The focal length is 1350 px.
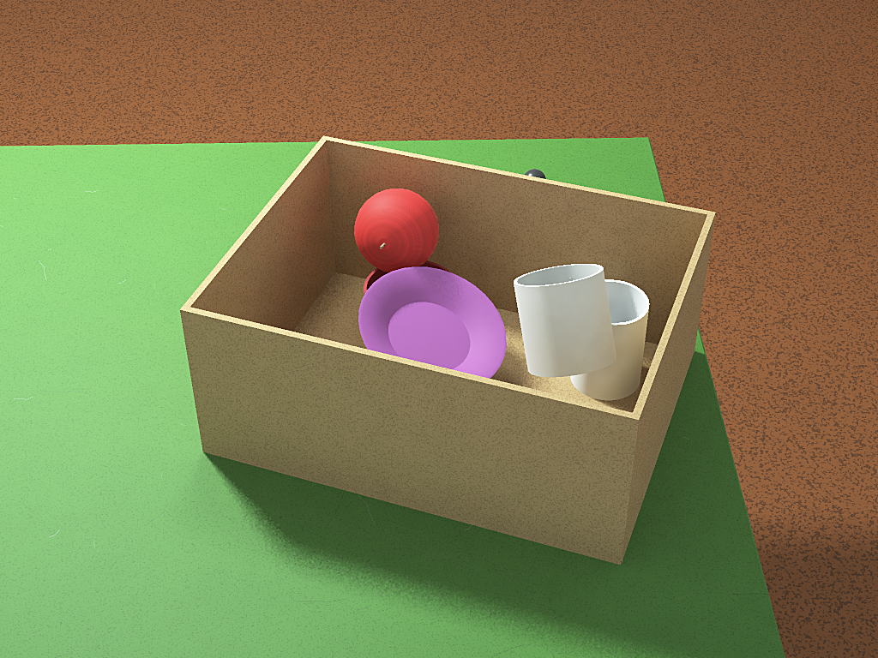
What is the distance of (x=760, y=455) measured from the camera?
6.983 feet

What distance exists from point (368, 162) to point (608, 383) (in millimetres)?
328

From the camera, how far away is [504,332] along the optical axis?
1273mm

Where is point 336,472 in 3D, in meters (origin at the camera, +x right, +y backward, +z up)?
(-0.092, -1.210, -0.129)

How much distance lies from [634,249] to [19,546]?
629 mm

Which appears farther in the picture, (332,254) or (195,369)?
(332,254)

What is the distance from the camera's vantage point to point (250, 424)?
121.1 cm

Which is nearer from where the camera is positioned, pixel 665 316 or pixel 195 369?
pixel 195 369

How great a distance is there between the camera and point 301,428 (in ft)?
3.906

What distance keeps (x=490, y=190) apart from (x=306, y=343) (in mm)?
301

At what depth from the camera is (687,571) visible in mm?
1146

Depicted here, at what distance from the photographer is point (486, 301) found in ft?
4.231

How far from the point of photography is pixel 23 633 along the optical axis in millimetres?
1099

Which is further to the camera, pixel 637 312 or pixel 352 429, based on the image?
pixel 637 312

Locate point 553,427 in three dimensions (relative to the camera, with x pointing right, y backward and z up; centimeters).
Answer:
(9.2, -108.1, -7.9)

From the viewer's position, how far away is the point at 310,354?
3.702ft

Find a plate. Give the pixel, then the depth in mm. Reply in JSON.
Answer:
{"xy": [433, 320], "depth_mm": 1276}

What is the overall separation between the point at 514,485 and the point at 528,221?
1.018 feet
